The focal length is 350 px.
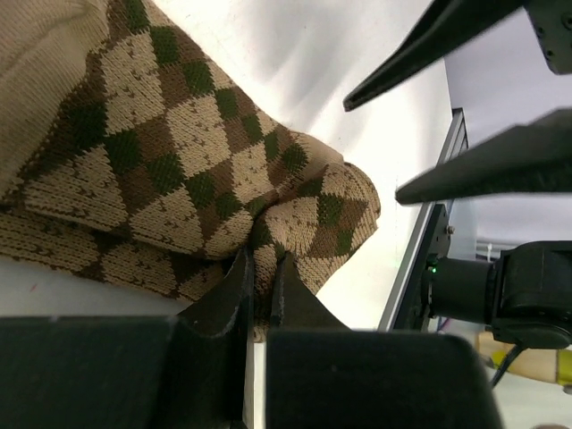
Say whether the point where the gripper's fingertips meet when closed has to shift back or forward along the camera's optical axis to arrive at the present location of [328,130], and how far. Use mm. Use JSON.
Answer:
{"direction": "forward", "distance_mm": 70}

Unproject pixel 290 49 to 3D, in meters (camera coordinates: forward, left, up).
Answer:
(0.185, -0.003, 0.089)

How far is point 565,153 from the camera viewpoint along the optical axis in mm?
107

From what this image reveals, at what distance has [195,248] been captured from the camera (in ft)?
0.416

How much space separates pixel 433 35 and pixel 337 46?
128 mm

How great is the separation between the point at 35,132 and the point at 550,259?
1.172ft

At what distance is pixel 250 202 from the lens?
0.147 m

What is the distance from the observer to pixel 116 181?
10.4 centimetres

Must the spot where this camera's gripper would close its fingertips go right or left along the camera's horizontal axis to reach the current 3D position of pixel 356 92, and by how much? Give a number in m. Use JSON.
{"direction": "right", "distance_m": 0.033}

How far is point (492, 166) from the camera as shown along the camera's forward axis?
0.124 metres

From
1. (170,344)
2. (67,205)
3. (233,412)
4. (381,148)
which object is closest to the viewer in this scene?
(170,344)

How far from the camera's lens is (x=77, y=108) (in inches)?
3.58

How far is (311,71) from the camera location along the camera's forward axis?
0.201 metres

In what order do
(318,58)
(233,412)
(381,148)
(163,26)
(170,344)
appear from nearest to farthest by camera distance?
(170,344) → (233,412) → (163,26) → (318,58) → (381,148)

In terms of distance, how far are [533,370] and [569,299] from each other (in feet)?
1.589

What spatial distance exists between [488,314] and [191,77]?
1.079ft

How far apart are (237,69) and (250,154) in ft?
0.130

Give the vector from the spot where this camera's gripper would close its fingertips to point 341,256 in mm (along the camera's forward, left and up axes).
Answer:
(6, -31, 0)

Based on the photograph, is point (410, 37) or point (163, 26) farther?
point (410, 37)

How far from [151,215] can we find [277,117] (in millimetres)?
92

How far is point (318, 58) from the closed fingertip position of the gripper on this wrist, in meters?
0.128

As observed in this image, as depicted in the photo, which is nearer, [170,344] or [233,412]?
[170,344]

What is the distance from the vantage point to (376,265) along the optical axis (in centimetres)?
28.9

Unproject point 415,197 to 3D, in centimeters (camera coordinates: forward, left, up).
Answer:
(14.4, -5.4, 0.8)

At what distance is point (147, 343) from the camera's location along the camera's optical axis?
0.105ft

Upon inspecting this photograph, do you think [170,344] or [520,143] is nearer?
[170,344]

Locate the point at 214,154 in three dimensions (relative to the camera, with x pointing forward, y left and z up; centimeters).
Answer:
(13.4, 2.7, 2.4)
